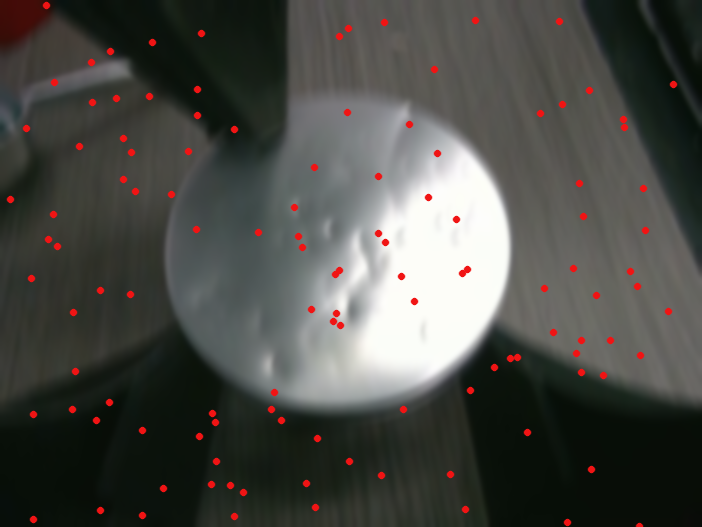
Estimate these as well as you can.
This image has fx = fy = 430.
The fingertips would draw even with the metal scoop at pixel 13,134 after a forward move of 60 millimetres.
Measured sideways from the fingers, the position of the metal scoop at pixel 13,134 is 124 millimetres left.
